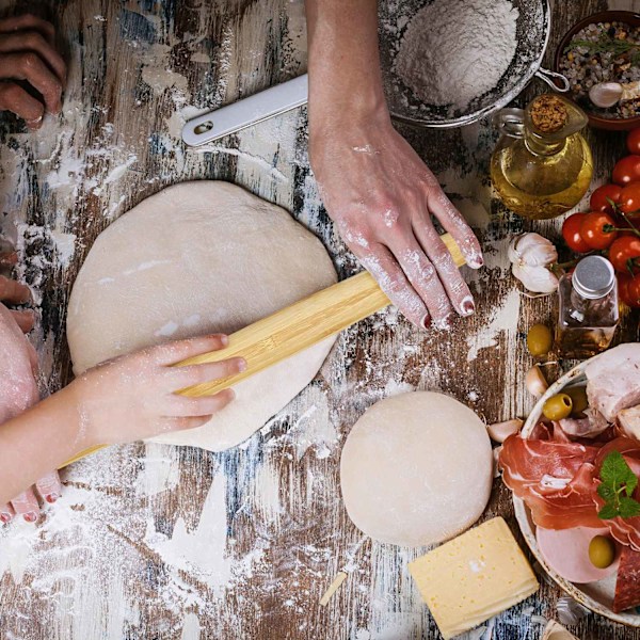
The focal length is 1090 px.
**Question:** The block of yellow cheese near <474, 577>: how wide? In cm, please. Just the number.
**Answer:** 9

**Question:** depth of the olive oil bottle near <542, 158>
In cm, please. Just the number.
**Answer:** 86

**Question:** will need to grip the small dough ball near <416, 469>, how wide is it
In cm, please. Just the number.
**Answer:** 12

